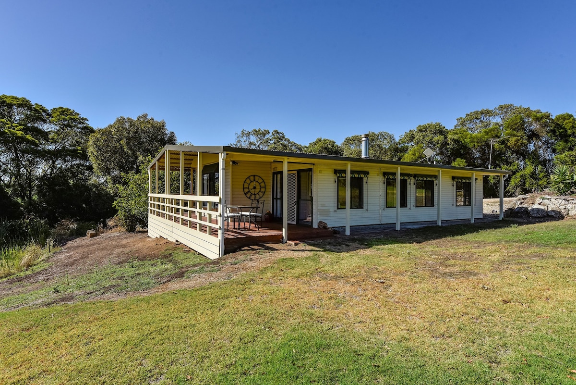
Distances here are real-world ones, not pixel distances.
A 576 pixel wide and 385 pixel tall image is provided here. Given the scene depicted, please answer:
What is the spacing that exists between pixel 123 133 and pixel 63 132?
4.32m

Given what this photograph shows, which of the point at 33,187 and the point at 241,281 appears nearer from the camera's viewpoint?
the point at 241,281

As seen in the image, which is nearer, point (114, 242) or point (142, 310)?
point (142, 310)

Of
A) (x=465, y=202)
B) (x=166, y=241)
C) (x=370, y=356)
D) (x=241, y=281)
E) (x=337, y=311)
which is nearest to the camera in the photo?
(x=370, y=356)

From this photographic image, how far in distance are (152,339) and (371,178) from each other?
9.33m

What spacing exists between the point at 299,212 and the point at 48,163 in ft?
58.3

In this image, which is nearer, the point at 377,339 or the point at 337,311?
the point at 377,339

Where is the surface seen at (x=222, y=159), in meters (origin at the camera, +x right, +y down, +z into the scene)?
(-1.41, -0.71, 6.37)

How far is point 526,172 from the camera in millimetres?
20375

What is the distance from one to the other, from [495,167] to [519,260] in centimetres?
2148

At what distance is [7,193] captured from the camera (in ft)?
52.5

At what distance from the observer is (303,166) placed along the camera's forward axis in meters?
9.84

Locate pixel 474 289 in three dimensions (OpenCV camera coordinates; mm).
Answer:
(2560, 1335, 4102)

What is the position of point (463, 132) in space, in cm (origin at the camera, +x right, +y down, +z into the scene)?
(1443, -492, 2444)

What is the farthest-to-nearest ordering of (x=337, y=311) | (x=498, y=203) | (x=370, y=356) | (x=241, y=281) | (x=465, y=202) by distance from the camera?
(x=498, y=203) > (x=465, y=202) > (x=241, y=281) > (x=337, y=311) > (x=370, y=356)

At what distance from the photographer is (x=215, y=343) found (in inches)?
112

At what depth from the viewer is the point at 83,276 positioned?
639 centimetres

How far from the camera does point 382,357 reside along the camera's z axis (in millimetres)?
2537

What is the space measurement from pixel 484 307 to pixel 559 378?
4.38 ft

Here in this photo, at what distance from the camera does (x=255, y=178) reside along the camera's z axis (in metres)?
10.5

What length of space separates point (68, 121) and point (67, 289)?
60.3 ft

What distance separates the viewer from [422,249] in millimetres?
6980

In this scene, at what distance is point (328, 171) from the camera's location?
32.5 ft
